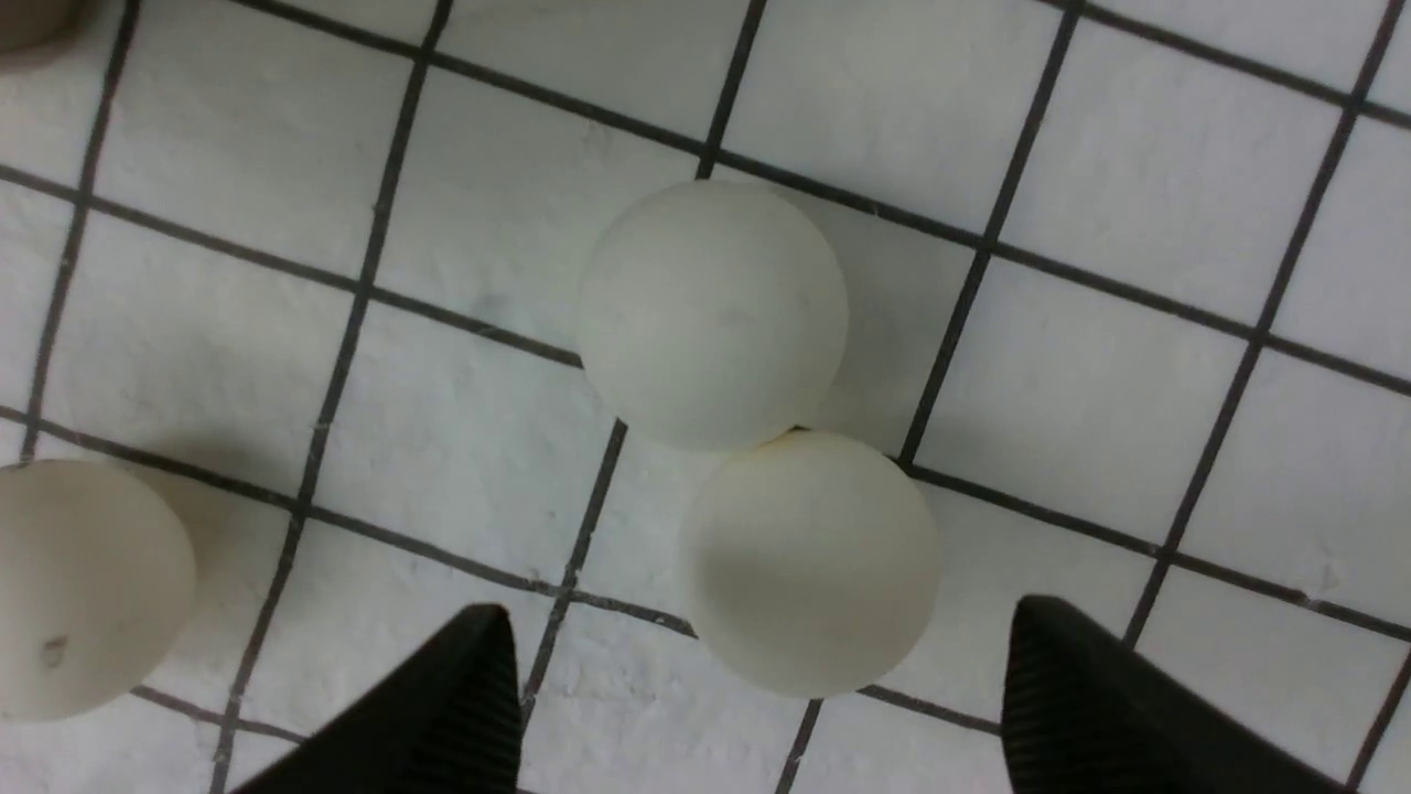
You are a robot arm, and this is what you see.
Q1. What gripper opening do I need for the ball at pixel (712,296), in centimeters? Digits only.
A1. 4.1

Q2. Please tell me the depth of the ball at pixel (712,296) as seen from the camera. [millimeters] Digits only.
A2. 145

